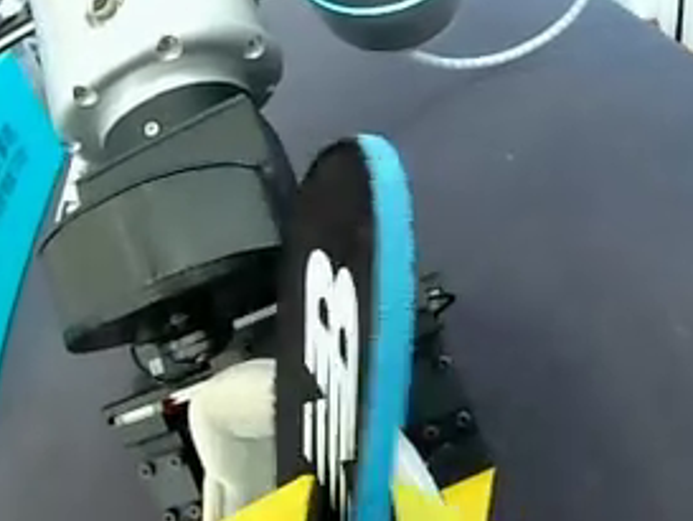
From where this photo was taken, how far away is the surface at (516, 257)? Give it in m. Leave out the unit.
0.297
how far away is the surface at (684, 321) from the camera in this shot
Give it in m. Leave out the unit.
0.241
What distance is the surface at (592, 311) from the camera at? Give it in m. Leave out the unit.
0.260
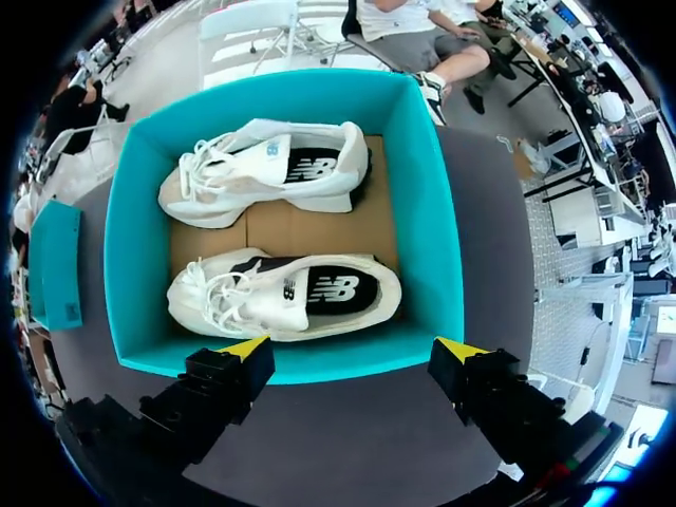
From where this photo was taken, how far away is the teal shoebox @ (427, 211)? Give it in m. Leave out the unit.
0.215
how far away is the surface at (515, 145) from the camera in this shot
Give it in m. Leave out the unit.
1.156
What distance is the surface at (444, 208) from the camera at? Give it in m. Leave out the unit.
0.184
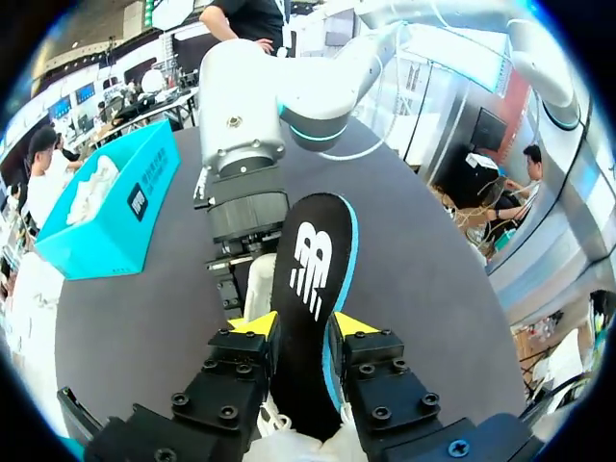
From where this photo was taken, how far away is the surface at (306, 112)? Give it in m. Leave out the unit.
0.214
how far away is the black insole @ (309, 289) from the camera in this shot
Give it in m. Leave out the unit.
0.120
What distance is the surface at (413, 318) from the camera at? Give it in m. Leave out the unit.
0.250
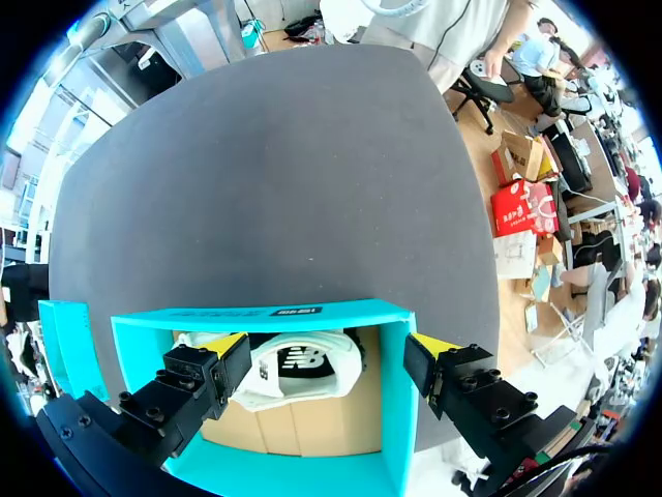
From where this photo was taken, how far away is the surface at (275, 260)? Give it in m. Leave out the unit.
0.321
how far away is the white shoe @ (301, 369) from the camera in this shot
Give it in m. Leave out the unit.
0.254
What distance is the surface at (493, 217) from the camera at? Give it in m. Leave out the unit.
1.087
